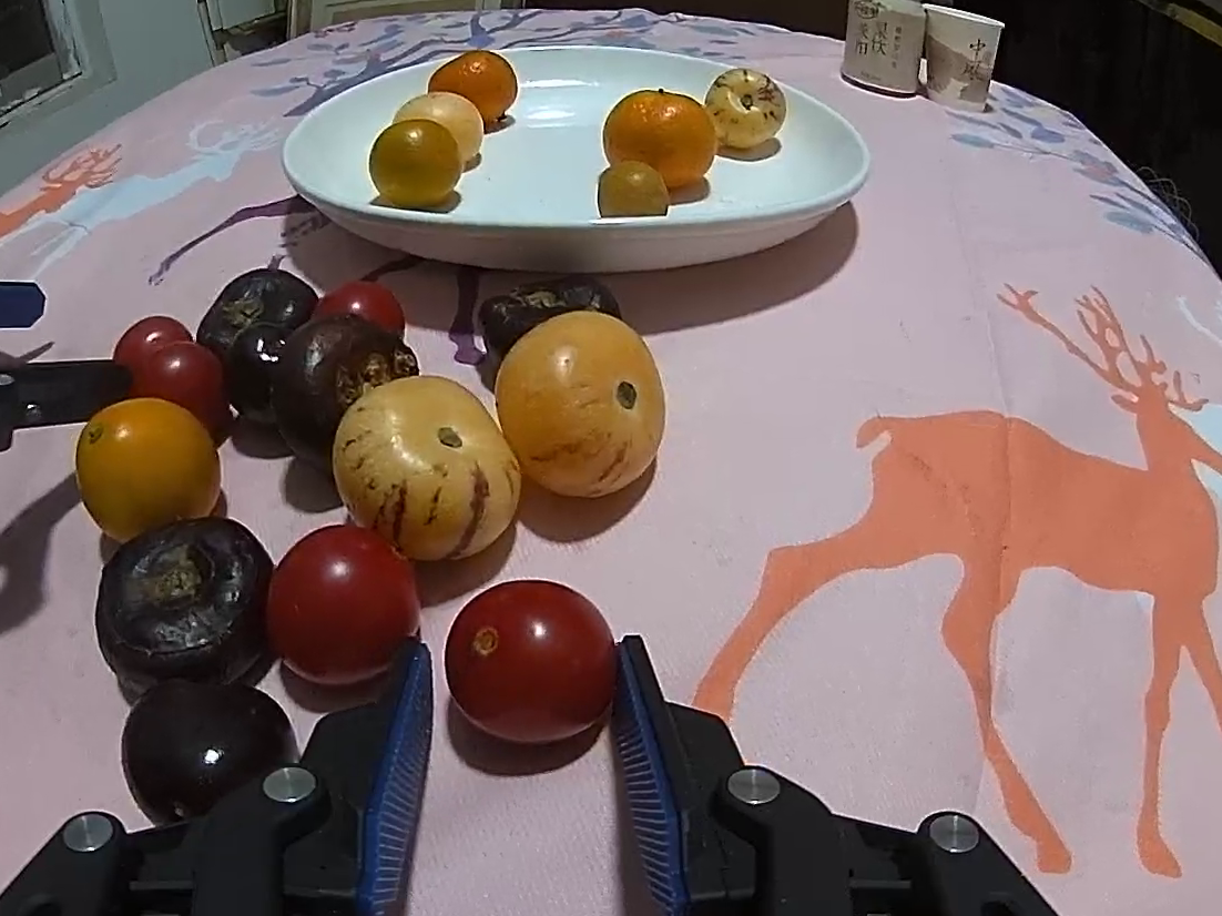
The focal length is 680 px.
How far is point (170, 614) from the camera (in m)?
0.12
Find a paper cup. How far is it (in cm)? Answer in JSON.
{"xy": [964, 58], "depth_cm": 37.5}
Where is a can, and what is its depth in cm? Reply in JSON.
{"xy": [884, 38], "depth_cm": 39.0}
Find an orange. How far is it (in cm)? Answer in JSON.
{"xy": [149, 468], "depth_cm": 14.0}
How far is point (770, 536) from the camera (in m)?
0.15
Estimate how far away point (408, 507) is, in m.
0.13
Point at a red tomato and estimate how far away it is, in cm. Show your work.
Pixel: (531, 659)
Edges: (445, 662), (615, 662)
Apparent size = 615 - 445 = 170 px
Actual size ~ 2.9 cm
Depth = focal length * actual size / apparent size = 680 * 2.9 / 170 = 11.6 cm
